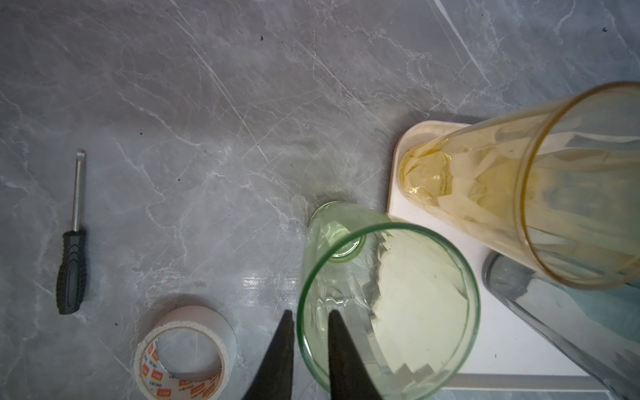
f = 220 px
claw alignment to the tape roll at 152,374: Left: 0.161 m / down: 0.167 m
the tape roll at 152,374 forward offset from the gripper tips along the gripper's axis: 0.069 m
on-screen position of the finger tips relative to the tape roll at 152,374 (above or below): Above
